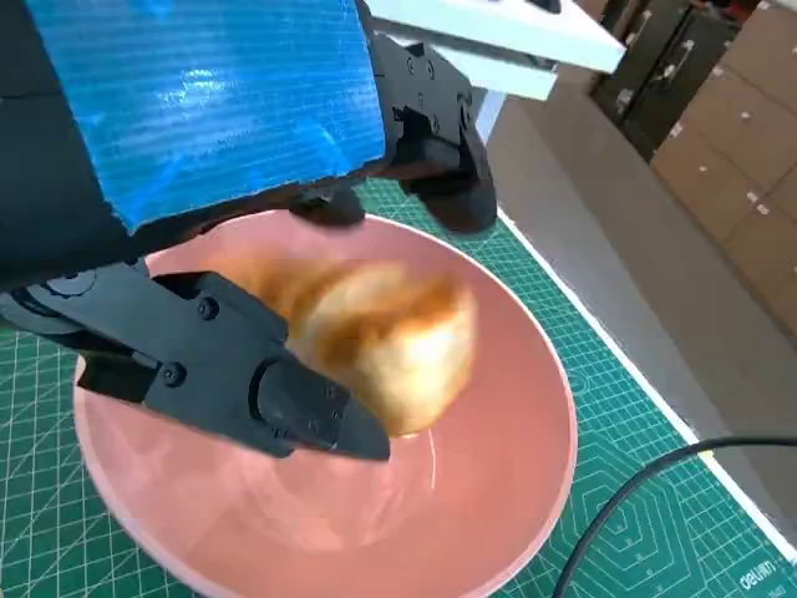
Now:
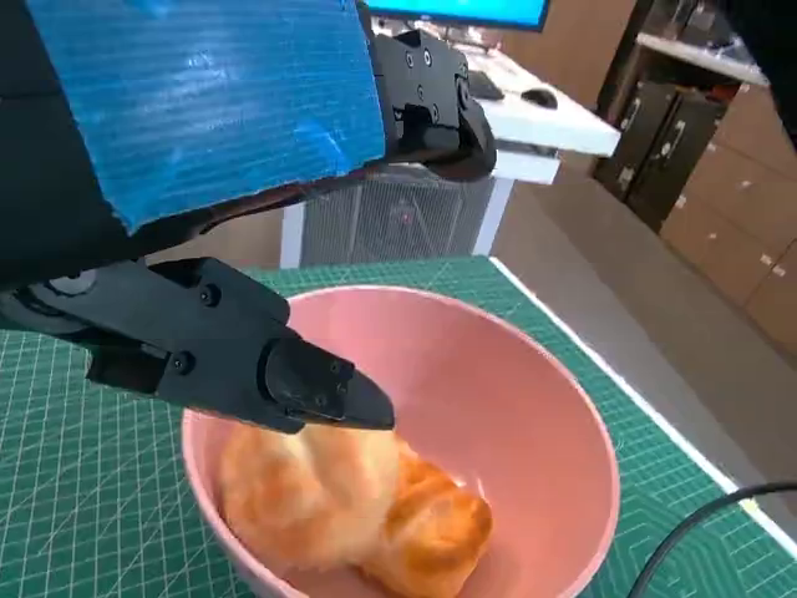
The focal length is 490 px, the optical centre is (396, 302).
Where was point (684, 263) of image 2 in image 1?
[670, 195]
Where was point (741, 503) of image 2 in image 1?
[700, 454]
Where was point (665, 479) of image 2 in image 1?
[627, 426]
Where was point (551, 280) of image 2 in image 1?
[535, 205]
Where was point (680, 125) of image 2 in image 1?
[688, 44]
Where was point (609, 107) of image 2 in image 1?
[617, 18]
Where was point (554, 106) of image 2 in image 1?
[557, 10]
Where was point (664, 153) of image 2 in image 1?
[666, 75]
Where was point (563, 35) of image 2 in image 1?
out of view
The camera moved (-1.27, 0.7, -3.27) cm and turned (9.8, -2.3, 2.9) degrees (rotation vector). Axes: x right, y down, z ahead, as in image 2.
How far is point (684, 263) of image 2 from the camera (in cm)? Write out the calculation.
In image 1: (670, 195)
Lens distortion: small
With the camera's turn undone = (670, 195) rotated by (-9.8, 2.3, -2.9) degrees = (685, 265)
Shift in y = 265 - 263 = 2 px, too small to triangulate
Estimated depth ≈ 241.4 cm
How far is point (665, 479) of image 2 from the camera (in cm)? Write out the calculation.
In image 1: (627, 426)
Lens distortion: small
With the camera's turn undone = (627, 426) rotated by (-9.8, 2.3, -2.9) degrees = (675, 510)
Shift in y = 510 - 479 = 31 px
Pixels from centre = 510 - 302 = 208 px
Depth = (focal length · move down - pixels from centre · move ahead) / shift = (490 · 0.7 - 208 · (-3.27)) / 31 = (343 - (-680.16)) / 31 = 1023.16 / 31 = 33.0 cm
